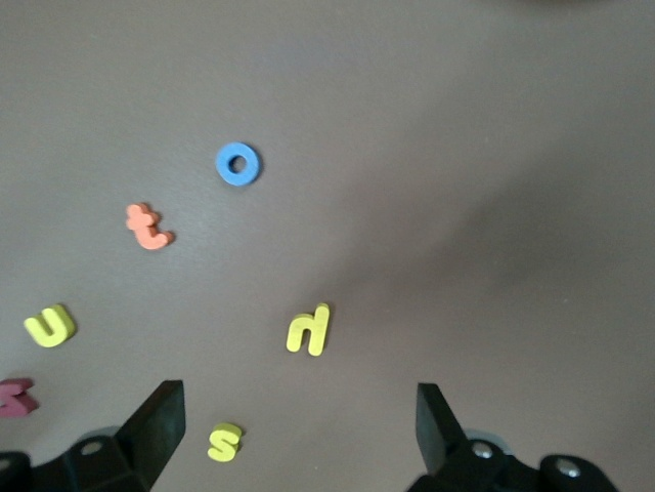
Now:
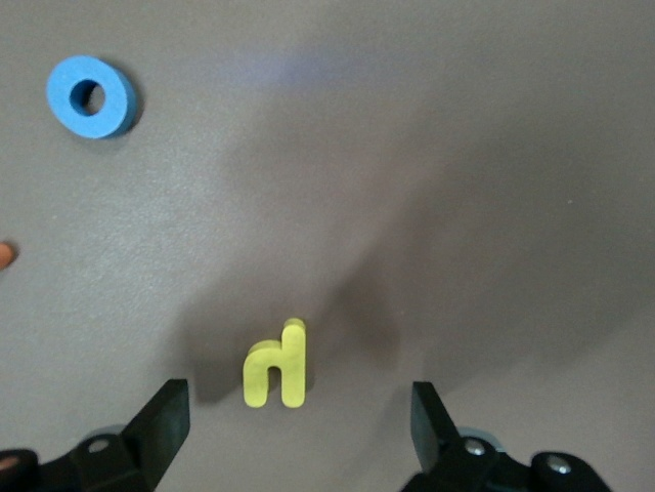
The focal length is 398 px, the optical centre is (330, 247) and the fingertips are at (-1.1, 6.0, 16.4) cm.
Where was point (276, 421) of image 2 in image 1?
[302, 363]
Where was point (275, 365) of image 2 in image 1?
[308, 328]
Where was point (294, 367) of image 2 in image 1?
[319, 331]
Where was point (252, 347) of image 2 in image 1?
[296, 316]
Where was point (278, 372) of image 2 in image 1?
[309, 332]
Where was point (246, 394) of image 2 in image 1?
[288, 342]
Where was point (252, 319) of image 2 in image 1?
[300, 299]
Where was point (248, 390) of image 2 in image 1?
[289, 340]
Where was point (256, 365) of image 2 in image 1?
[297, 326]
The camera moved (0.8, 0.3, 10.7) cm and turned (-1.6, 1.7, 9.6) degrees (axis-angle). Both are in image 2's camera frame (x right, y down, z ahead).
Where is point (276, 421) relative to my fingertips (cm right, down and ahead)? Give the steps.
In image 1: (302, 363)
Lens distortion: small
Corrected for the turn = (302, 363) rotated by (1.6, -1.7, -9.6) degrees = (309, 355)
Shift in y = 355 - 421 = -66 px
Pixels from centre = 355 - 247 = 108 px
Depth = (focal length · move down - pixels from centre · move ahead) / shift = (398 · 0.3 - 108 · 10.7) / (-66) = (119.4 - 1155.6) / (-66) = -1036.2 / (-66) = 15.7 cm
Right of the camera = (x - centre x) · depth / focal length = (276 - 330) · 15.7 / 398 = -2.1 cm
Down from the camera = (y - centre y) · depth / focal length = (421 - 247) · 15.7 / 398 = 6.9 cm
Offset = (right, down, depth) - fingertips = (-2.1, 6.9, 15.7) - (-1.1, 6.0, 16.4) = (-1.0, 0.9, -0.7) cm
Between the fingers? yes
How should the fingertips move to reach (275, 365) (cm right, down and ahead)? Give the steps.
In image 1: (308, 328)
Lens distortion: small
Corrected for the turn = (308, 328) rotated by (1.6, -1.7, -9.6) degrees = (309, 320)
Shift in y = 320 - 365 = -45 px
Pixels from centre = 320 - 247 = 73 px
Depth = (focal length · move down - pixels from centre · move ahead) / shift = (398 · 0.3 - 73 · 10.7) / (-45) = (119.4 - 781.1) / (-45) = -661.7 / (-45) = 14.7 cm
Right of the camera = (x - centre x) · depth / focal length = (275 - 330) · 14.7 / 398 = -2.0 cm
Down from the camera = (y - centre y) · depth / focal length = (365 - 247) · 14.7 / 398 = 4.4 cm
Offset = (right, down, depth) - fingertips = (-2.0, 4.4, 14.7) - (-1.1, 6.0, 16.4) = (-0.9, -1.6, -1.7) cm
Between the fingers? maybe
